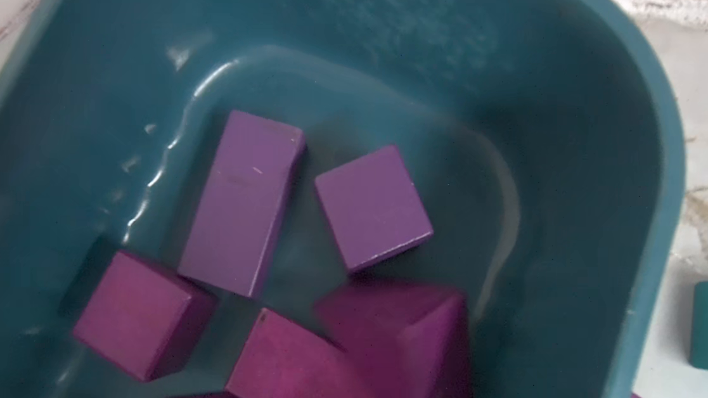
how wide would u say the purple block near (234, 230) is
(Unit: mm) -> 28 millimetres
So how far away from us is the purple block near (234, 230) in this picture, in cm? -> 14.4 centimetres
